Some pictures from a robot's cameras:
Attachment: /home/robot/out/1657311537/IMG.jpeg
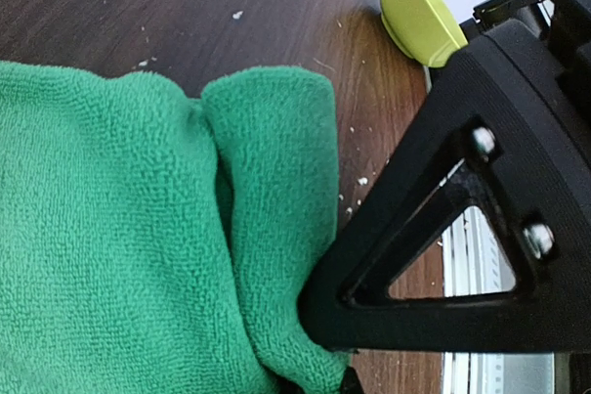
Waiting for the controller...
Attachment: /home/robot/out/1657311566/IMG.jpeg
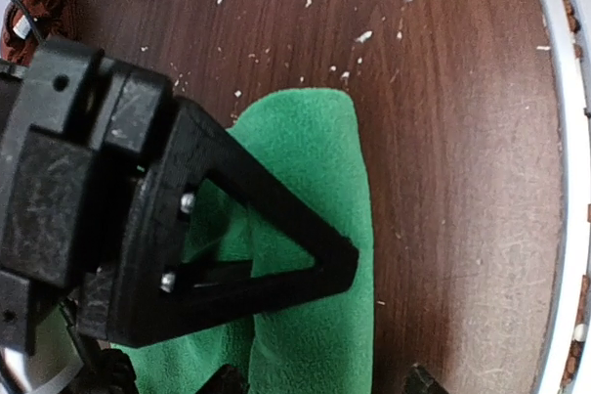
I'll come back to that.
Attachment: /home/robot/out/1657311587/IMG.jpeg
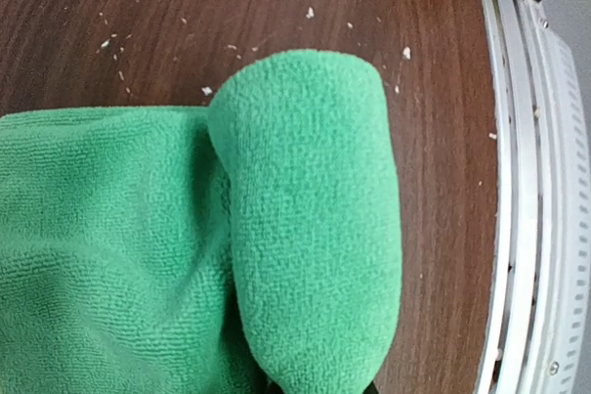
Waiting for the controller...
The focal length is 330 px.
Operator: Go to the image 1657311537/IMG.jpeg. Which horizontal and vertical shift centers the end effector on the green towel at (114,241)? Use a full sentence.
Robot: Depth aside, aligning with the green towel at (114,241) needs a move of 4.7 cm left and 5.4 cm up.
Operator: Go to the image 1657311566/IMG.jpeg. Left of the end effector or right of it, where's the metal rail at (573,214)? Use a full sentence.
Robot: For alignment with the metal rail at (573,214), the direction of travel is right.
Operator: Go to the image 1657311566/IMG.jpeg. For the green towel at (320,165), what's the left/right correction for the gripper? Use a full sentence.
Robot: I need to move sideways to line up with the green towel at (320,165), and the move is 0.1 cm left.
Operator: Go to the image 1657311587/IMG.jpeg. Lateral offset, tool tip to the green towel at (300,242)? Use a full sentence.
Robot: Centering the tool tip on the green towel at (300,242) calls for a sideways translation of 0.5 cm left.
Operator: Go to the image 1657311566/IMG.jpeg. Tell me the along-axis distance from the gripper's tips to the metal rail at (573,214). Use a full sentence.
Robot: Looking down the gripper's axis, the fingertips are behind the metal rail at (573,214) by 3.6 cm.
